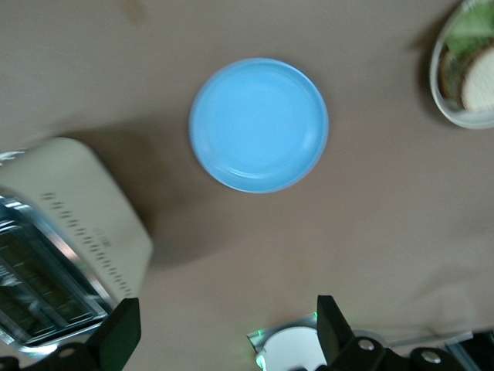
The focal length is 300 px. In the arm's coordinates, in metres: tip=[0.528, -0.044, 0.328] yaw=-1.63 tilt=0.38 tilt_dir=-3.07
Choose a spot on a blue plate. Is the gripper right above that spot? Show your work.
Blue plate: at (258, 124)
Spot straight below the gripper: (230, 135)
Gap right in the image ≈ 0.043 m
Gap up in the image ≈ 0.014 m
Image right, in the arm's axes = (cos(yaw), sin(yaw)) = (cos(-1.63), sin(-1.63)) = (-0.059, -0.998)
Image up, in the arm's axes = (-sin(yaw), cos(yaw)) = (0.998, -0.059)
Move = gap right × image right + gap up × image up = 0.043 × (-0.059, -0.998) + 0.014 × (0.998, -0.059) = (0.011, -0.044) m
Goal = tip + move = (0.528, -0.044) + (0.011, -0.044) = (0.539, -0.088) m
Length of the move = √(0.011² + (-0.044)²) = 0.045 m
Lined up (within 0.02 m)? 0.045 ≥ 0.02, so no
